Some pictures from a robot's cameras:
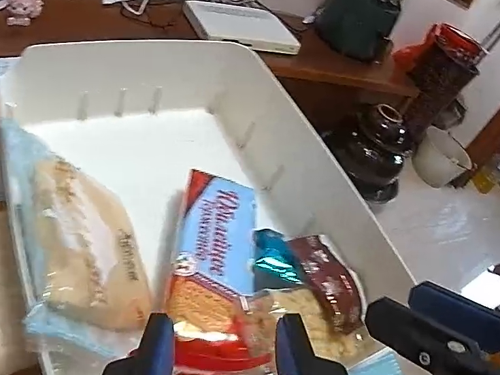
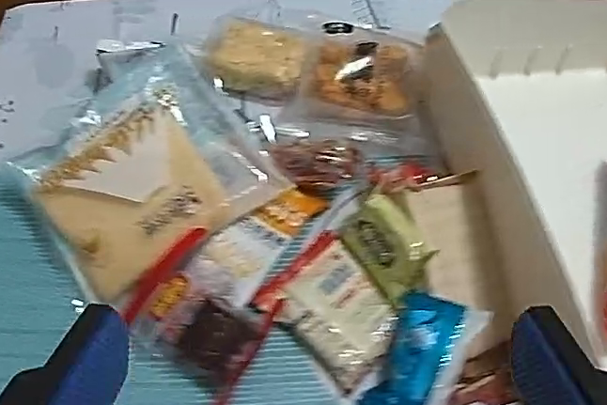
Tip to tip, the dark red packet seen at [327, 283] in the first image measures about 3 in.
